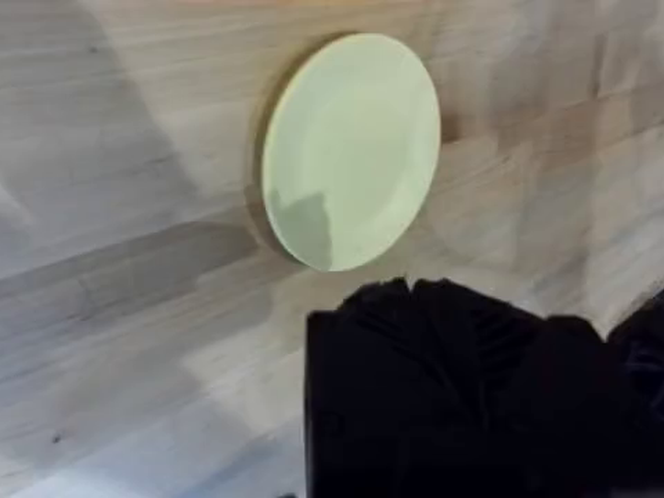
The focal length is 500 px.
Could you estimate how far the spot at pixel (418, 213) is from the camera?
308 millimeters.
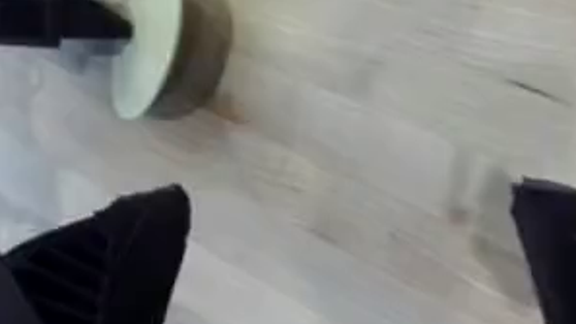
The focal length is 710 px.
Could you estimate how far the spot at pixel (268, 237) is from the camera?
482 millimeters.
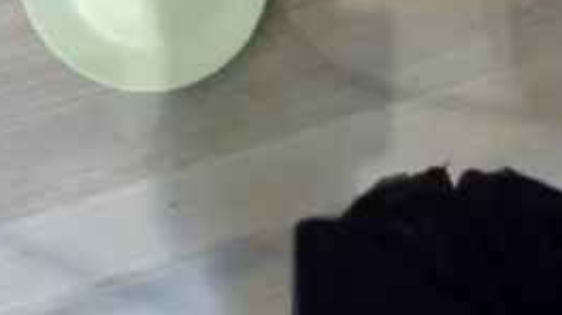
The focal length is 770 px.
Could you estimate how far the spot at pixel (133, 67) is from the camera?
369 millimeters.
